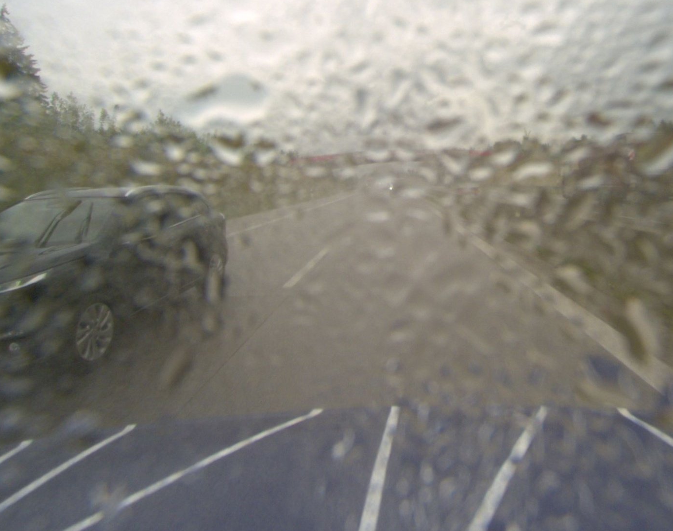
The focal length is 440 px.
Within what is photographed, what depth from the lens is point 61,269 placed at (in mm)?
4051

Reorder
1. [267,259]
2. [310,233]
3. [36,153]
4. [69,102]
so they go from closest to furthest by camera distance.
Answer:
[267,259], [310,233], [36,153], [69,102]

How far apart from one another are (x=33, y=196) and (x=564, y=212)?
21927 millimetres

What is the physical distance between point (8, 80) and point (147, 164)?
125 feet

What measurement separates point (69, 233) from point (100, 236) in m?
0.36

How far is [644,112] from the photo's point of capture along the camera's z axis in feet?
47.5

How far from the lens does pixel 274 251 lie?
37.3ft

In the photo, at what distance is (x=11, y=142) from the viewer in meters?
20.2

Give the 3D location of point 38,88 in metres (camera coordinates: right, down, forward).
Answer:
(-42.05, -25.69, 66.15)

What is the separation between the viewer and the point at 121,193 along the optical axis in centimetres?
2127

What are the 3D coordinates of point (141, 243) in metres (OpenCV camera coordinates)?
(-1.86, -0.26, 4.65)

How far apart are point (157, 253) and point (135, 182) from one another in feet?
75.4

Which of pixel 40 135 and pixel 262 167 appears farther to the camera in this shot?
pixel 262 167

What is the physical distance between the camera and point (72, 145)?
81.5ft

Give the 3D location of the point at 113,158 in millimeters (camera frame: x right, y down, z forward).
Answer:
(-13035, -6569, 27726)

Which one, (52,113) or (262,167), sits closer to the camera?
(52,113)

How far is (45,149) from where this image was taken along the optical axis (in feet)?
75.9

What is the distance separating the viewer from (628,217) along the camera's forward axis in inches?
629

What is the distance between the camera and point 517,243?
1002 cm

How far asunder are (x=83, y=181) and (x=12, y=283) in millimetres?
20468

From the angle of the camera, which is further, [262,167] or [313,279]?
[262,167]

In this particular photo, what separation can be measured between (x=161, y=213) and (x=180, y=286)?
0.96m

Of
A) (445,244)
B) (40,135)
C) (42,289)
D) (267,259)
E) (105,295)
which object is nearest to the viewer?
(42,289)
